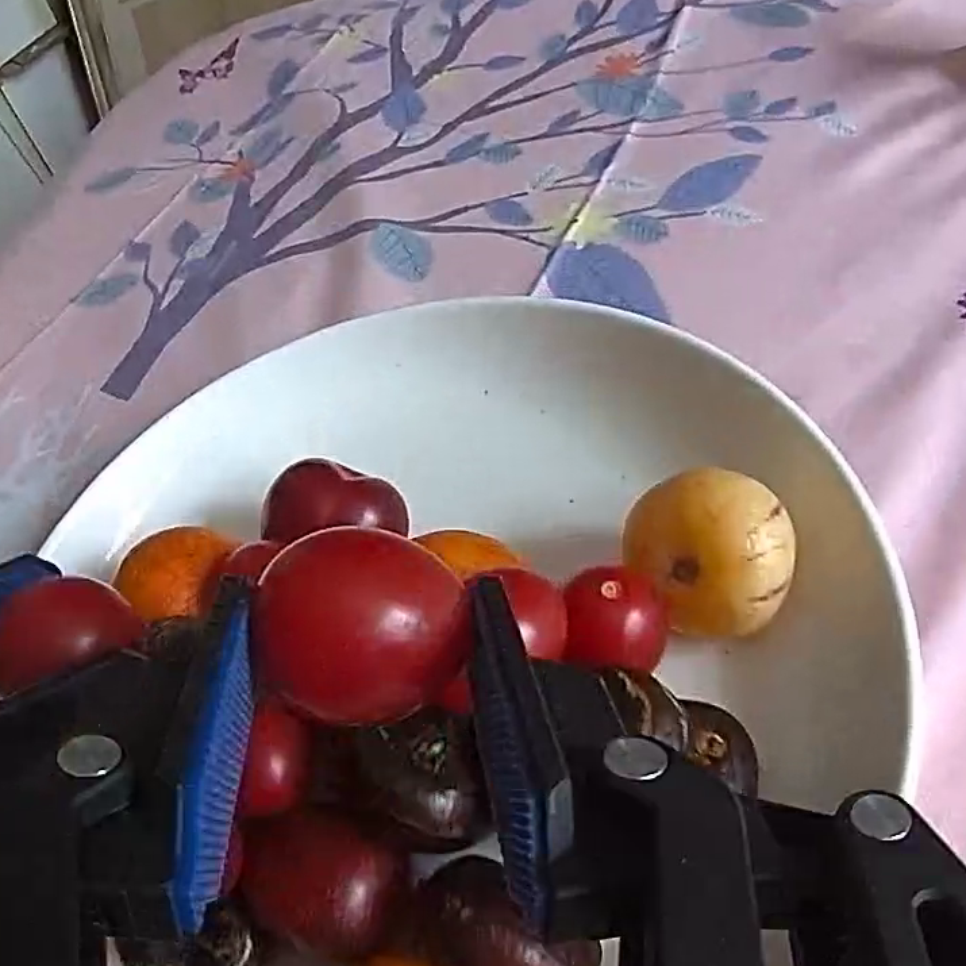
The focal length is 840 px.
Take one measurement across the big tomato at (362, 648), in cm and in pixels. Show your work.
True size ≈ 3.0 cm
Edge pixels: (362, 526), (362, 726)
Size in the image = 726 − 526 = 200 px
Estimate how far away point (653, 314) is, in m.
0.286
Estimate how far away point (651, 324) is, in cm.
23.1
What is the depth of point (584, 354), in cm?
24.6
